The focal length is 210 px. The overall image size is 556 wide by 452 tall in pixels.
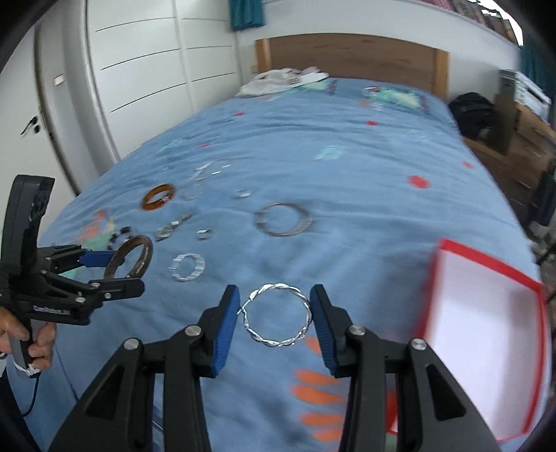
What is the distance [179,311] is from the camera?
0.206 m

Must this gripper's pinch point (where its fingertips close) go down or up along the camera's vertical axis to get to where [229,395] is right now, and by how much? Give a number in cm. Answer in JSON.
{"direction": "down", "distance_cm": 10.2}

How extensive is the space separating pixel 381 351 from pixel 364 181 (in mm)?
340

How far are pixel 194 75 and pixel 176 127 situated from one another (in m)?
0.815

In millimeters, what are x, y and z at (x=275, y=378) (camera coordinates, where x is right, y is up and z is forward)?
(0, -120, 150)

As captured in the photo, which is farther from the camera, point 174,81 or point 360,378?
point 174,81

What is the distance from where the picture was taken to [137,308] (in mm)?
213

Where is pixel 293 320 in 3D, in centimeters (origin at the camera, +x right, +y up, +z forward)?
(1.7, -7.9, 18.7)

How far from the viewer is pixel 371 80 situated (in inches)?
39.64

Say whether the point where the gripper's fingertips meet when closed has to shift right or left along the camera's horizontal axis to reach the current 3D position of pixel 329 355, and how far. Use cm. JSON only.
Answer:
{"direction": "right", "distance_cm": 2.0}

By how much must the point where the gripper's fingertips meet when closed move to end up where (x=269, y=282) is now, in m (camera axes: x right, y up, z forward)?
(-0.007, -0.013, 0.091)

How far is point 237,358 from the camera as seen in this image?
0.536 ft

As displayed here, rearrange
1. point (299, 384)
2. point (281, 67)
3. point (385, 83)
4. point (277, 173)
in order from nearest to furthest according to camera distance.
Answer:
point (299, 384)
point (277, 173)
point (385, 83)
point (281, 67)

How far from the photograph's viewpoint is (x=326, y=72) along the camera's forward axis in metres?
1.261

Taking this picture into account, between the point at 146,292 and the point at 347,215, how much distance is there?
0.946ft

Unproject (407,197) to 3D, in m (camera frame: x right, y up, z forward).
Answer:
(0.222, 0.062, 0.306)

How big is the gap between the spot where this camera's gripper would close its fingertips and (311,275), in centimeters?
10.0

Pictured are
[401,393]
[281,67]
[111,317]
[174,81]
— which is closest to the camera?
[401,393]

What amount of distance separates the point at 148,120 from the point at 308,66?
1.250m

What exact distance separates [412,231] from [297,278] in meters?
0.175

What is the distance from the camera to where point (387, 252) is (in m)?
0.234

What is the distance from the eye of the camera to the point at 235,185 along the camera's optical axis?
0.366 metres

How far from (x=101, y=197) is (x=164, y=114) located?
1.034m

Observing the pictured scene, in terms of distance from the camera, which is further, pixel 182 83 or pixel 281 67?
pixel 281 67

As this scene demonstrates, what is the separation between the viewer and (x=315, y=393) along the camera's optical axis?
13.8cm

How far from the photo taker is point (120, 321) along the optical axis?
0.657 ft

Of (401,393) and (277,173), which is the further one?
(277,173)
